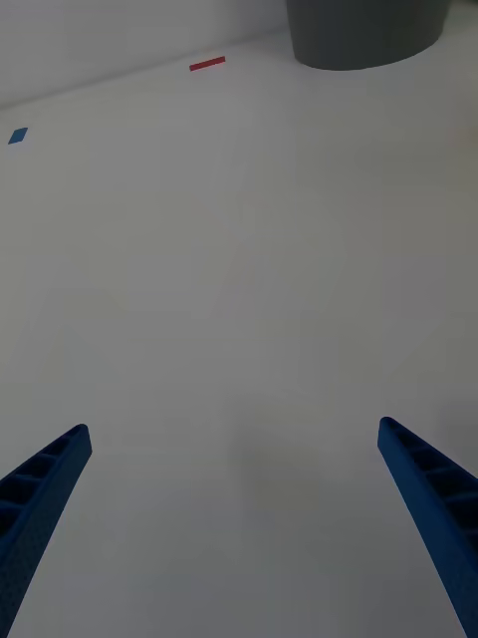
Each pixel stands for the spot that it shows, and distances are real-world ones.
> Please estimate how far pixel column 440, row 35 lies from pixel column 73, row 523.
Somewhere around 52.7 cm.
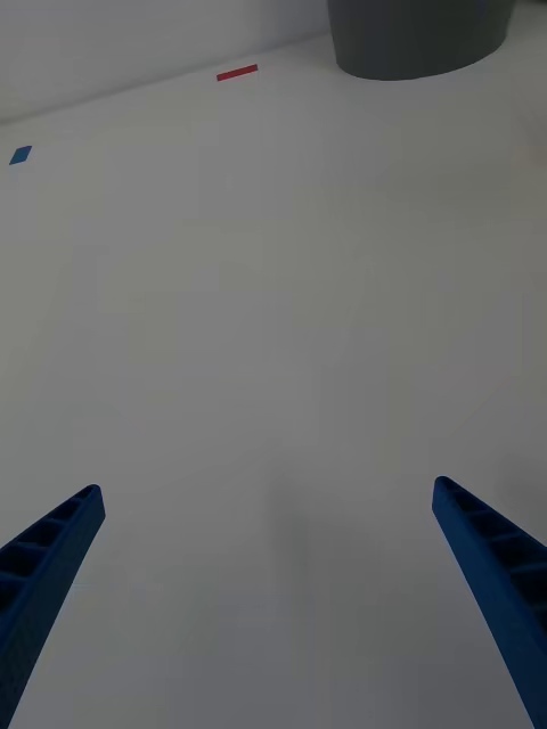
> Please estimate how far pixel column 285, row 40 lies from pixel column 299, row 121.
Somewhere around 19.2 cm.
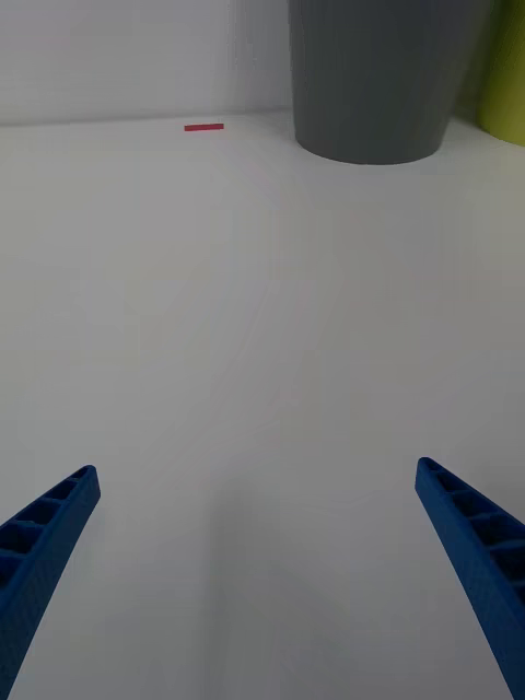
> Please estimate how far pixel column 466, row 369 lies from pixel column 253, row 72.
Somewhere around 44.0 cm.
